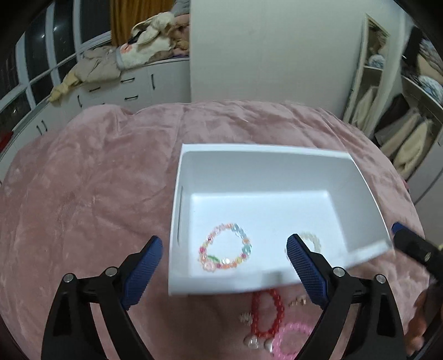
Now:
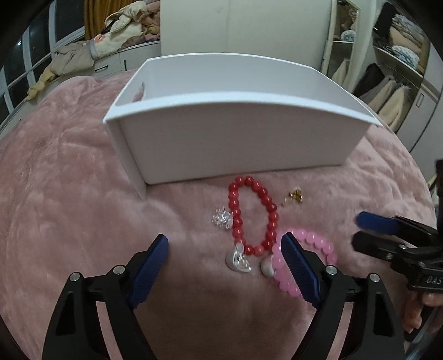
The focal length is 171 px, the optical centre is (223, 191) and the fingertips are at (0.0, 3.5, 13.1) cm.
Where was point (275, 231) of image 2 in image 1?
[279, 325]
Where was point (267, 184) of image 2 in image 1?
[282, 293]
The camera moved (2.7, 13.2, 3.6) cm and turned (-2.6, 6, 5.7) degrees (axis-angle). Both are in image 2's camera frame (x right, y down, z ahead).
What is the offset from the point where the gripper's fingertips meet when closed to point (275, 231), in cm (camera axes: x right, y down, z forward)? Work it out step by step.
Same point in image 1: (279, 325)
Lens distortion: too large to triangulate
Estimated depth ≈ 15.3 cm
Right of the camera ≈ 4.9 cm
Down from the camera ≈ 3.8 cm
Offset = (right, down, depth) - fingertips = (4.9, 3.8, 15.3) - (0.0, 3.5, 13.1) = (4.9, 0.3, 2.2) cm
Between the fingers? no
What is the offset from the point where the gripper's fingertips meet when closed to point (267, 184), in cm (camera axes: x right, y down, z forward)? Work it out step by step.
Same point in image 1: (282, 293)
Lens distortion: too large to triangulate
Estimated depth ≈ 18.0 cm
Right of the camera ≈ 4.8 cm
Down from the camera ≈ -0.7 cm
Offset = (right, down, depth) - fingertips = (4.8, -0.7, 18.0) - (0.0, 3.5, 13.1) = (4.8, -4.2, 4.9) cm
Between the fingers? no
